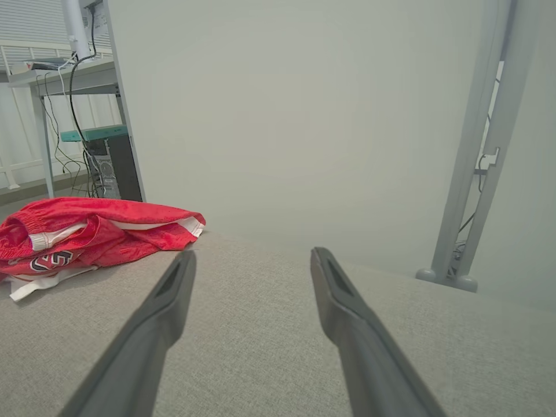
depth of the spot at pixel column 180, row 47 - 757 millimeters
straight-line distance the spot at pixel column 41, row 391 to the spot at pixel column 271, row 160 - 628 millimeters
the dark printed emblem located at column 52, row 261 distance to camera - 321 millimeters
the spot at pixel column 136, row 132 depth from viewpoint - 920 millimeters
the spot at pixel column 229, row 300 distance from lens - 313 millimeters
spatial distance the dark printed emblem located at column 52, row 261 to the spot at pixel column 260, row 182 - 526 millimeters
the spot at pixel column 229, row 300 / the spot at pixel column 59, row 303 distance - 210 millimeters
